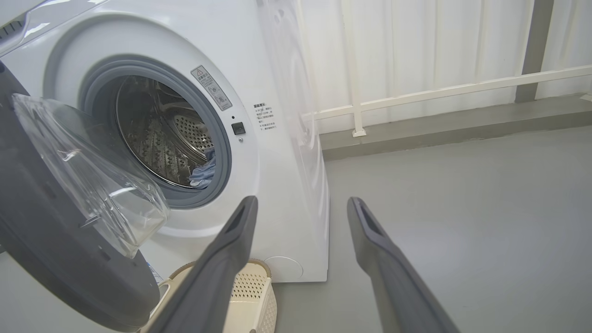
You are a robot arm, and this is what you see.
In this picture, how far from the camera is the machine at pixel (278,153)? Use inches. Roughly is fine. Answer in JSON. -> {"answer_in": 16}
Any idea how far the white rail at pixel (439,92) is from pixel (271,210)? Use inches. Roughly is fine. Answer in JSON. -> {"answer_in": 40}
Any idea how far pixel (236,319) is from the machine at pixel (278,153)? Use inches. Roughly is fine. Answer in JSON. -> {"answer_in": 18}
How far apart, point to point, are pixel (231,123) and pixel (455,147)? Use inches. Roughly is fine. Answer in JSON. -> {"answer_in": 40}
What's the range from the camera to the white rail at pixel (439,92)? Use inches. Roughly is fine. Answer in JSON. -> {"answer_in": 41}
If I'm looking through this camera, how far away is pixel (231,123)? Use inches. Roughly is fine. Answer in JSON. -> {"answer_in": 16}
